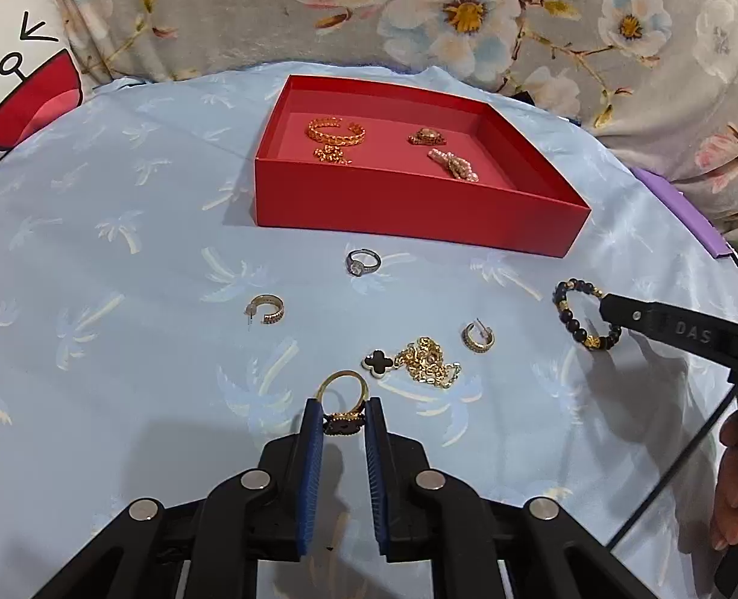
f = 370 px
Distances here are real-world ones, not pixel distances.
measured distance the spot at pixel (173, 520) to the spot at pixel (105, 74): 67.5 centimetres
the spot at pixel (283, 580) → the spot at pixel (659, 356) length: 28.3 centimetres
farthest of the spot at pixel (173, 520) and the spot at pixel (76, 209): the spot at pixel (76, 209)
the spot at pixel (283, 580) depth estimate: 10.0 centimetres
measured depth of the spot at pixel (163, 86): 39.3 centimetres
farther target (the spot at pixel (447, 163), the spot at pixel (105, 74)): the spot at pixel (105, 74)
